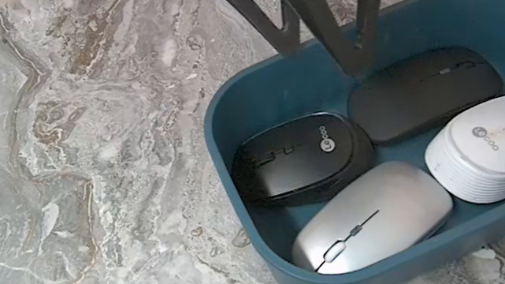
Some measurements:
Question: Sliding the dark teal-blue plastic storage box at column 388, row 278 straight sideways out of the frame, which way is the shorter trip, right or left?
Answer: Right

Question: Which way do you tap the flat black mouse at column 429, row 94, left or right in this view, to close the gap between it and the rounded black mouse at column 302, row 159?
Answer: Left

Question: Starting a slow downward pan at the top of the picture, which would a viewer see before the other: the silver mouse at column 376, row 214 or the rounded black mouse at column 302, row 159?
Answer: The rounded black mouse

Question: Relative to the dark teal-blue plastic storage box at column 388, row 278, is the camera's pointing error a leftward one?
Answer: Yes

